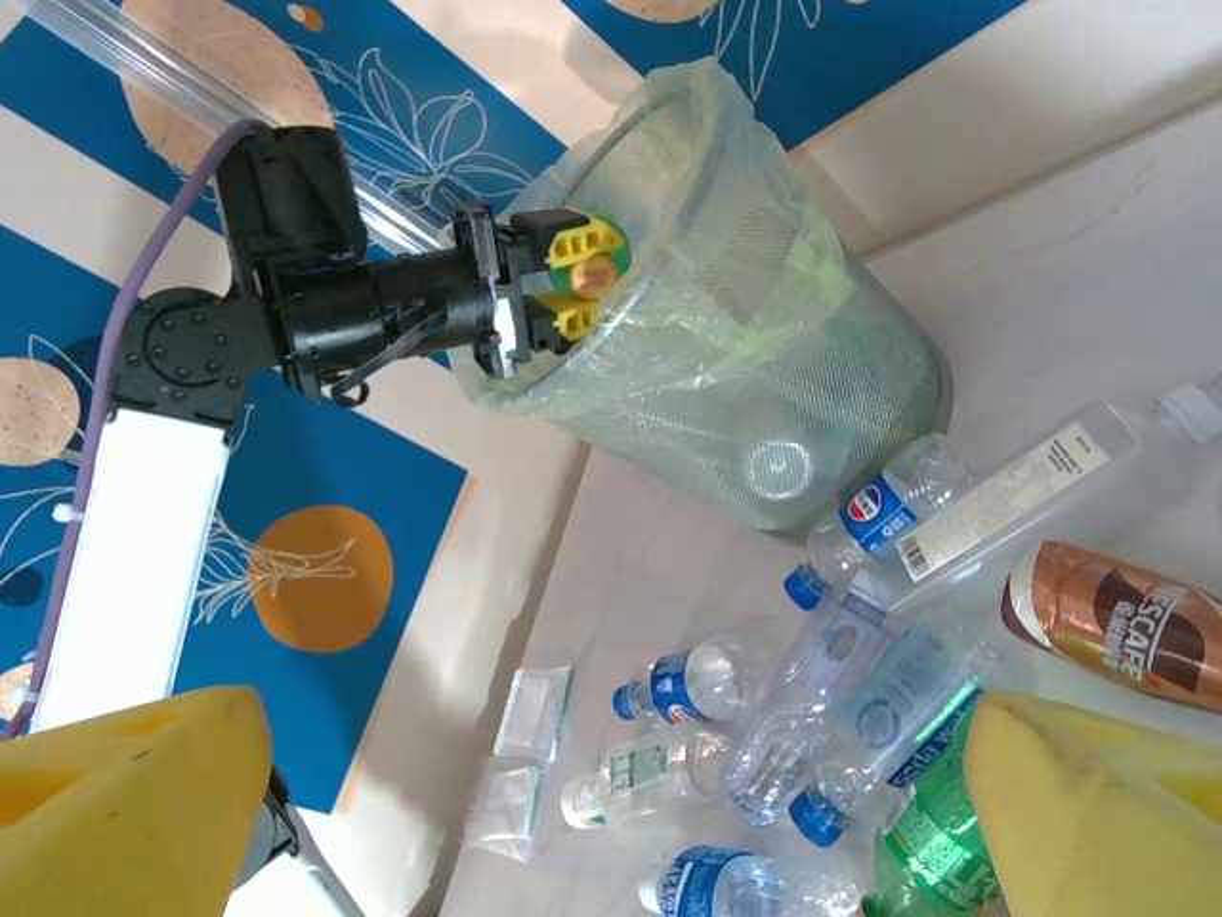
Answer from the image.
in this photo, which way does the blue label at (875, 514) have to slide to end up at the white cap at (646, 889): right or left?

left

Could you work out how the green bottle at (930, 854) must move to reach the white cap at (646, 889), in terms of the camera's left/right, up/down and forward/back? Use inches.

5.3 to the left, 3.9 down and 5.7 forward

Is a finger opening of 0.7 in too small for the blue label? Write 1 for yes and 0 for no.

1

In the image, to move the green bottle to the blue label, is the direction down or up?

up

